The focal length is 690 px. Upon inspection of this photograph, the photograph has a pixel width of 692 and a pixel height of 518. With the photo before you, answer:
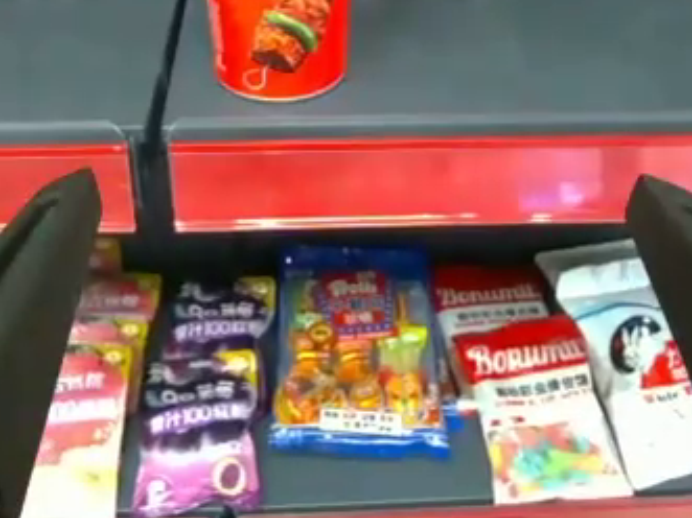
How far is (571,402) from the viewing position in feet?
2.15

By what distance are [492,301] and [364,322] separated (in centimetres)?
14.4

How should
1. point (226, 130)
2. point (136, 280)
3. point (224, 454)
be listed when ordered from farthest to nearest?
point (136, 280) → point (224, 454) → point (226, 130)

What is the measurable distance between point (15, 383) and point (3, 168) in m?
0.24

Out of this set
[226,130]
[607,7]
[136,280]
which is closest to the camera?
[226,130]

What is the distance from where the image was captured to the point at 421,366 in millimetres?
670

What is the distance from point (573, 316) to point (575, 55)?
15.74 inches

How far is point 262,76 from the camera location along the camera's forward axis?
12.02 inches

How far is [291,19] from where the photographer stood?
0.29 metres

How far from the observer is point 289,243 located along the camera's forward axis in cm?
75.5

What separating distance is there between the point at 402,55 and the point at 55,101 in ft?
0.56

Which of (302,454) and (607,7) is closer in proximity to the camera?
(607,7)

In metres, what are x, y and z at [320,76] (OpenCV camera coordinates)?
(-0.012, -0.084, 0.313)

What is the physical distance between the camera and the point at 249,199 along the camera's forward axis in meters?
0.30

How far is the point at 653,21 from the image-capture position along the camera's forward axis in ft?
1.26

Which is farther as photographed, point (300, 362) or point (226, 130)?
point (300, 362)

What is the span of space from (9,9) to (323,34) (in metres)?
0.20

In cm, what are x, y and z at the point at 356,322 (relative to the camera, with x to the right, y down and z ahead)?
(1.0, 6.3, 69.3)

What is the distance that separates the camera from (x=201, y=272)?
0.75m

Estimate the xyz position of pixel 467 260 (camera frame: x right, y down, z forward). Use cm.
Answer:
(13.8, 0.1, 79.4)

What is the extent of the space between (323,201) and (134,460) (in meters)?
0.41

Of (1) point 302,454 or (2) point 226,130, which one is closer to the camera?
(2) point 226,130

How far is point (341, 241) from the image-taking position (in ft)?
2.50
